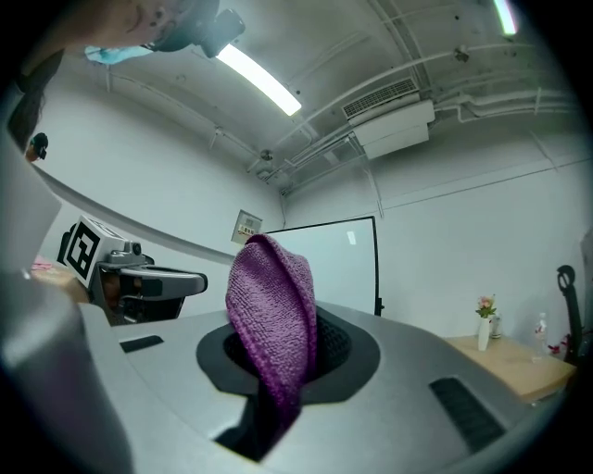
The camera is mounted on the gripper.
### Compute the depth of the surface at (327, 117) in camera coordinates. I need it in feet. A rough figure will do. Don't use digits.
Six feet.

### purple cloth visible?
Yes.

